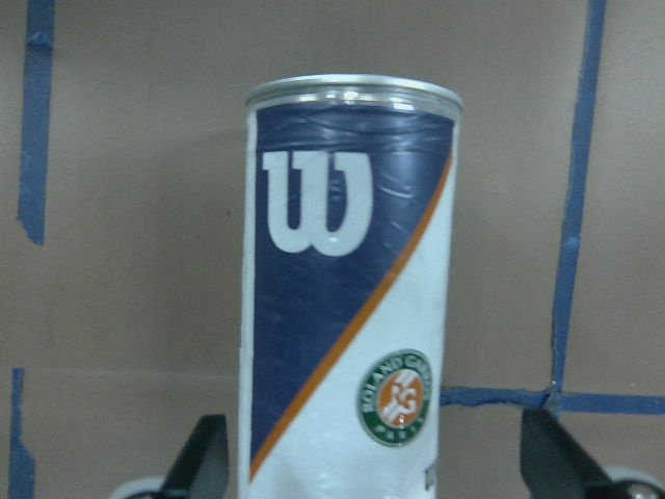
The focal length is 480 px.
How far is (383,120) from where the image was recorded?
136mm

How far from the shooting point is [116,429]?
0.672 ft

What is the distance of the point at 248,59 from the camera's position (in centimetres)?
20.2

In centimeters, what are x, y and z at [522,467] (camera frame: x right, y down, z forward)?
(5.6, 6.7, 14.6)

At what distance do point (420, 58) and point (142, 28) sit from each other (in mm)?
117

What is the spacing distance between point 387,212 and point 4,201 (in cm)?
15.8

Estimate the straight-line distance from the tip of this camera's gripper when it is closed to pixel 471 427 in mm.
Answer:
92

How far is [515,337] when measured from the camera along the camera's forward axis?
23.0 cm

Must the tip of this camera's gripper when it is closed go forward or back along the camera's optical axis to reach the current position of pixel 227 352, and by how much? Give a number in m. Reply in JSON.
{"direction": "forward", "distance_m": 0.050}

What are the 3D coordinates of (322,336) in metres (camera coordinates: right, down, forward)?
(-0.005, 0.026, 0.140)

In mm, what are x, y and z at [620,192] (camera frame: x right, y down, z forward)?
(137, -26, 232)

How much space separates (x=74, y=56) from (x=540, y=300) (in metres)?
0.231

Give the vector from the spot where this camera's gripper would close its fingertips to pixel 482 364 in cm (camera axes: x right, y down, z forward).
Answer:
(5.8, -0.4, 6.9)

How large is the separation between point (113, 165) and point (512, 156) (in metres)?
0.175

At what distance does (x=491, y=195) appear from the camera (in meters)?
0.223

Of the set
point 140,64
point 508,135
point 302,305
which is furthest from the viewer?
point 508,135

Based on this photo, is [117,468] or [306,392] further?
[117,468]

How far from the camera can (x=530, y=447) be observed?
13.8 centimetres

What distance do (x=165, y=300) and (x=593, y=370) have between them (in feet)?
0.677

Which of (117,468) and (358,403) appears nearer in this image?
(358,403)

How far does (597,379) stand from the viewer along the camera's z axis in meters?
0.238

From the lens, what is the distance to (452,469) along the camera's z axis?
0.754 feet

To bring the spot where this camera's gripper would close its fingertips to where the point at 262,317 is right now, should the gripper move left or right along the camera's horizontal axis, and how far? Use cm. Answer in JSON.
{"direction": "left", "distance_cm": 3.4}

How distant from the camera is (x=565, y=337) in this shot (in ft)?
0.767

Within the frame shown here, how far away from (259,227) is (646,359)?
21.3 centimetres

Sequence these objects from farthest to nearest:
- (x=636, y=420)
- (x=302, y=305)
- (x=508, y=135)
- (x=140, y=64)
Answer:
(x=636, y=420), (x=508, y=135), (x=140, y=64), (x=302, y=305)
